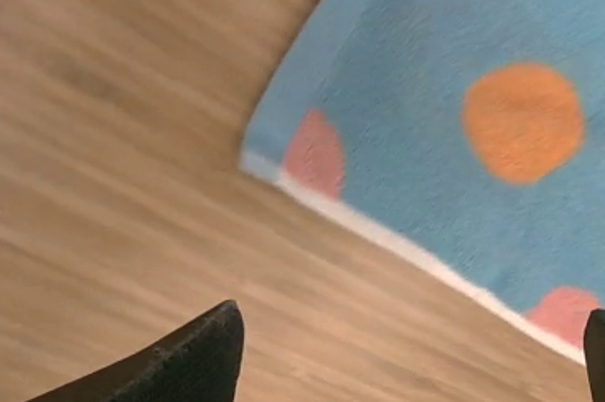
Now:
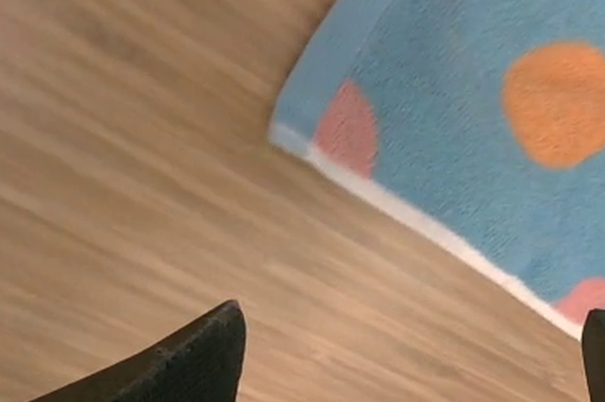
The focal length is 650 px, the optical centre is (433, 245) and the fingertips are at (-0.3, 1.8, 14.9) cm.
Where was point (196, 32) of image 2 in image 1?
[167, 68]
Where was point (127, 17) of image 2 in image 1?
[101, 57]
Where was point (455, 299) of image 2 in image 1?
[429, 313]
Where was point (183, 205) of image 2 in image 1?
[159, 231]
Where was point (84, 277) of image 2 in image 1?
[67, 305]
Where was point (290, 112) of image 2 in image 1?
[259, 140]
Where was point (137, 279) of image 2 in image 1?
[117, 304]
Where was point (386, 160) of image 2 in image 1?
[354, 182]
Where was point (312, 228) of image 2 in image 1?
[285, 249]
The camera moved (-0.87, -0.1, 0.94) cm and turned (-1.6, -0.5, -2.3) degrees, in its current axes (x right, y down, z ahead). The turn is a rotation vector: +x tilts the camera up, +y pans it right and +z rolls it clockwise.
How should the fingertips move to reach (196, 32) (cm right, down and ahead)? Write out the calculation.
In image 1: (167, 68)
Lens distortion: small, but the shift is too small to rely on once the turn is undone
Depth by eye ≈ 17.7 cm
Right of the camera = (x - centre x) × depth / focal length = (196 - 433) × 17.7 / 650 = -6.5 cm
Down from the camera = (y - centre y) × depth / focal length = (32 - 245) × 17.7 / 650 = -5.8 cm
Offset = (right, down, depth) - fingertips = (-6.5, -5.8, 17.7) - (-0.3, 1.8, 14.9) = (-6.2, -7.6, 2.8) cm
Would closing now pinch that exact spot? no
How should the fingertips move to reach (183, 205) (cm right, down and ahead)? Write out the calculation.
In image 1: (159, 231)
Lens distortion: small
With the camera's turn undone = (159, 231) rotated by (1.6, 0.5, 2.3) degrees = (166, 202)
Parallax in x = 166 - 183 = -17 px
Pixels from centre = 166 - 433 = -267 px
Depth = (focal length × move right - pixels from centre × move ahead) / parallax = (650 × (-0.87) - (-267) × 0.94) / (-17) = (-565.5 - (-250.98)) / (-17) = -314.52 / (-17) = 18.5 cm
Right of the camera = (x - centre x) × depth / focal length = (183 - 433) × 18.5 / 650 = -7.1 cm
Down from the camera = (y - centre y) × depth / focal length = (205 - 245) × 18.5 / 650 = -1.1 cm
Offset = (right, down, depth) - fingertips = (-7.1, -1.1, 18.5) - (-0.3, 1.8, 14.9) = (-6.8, -2.9, 3.6) cm
Would closing now pinch that exact spot? no
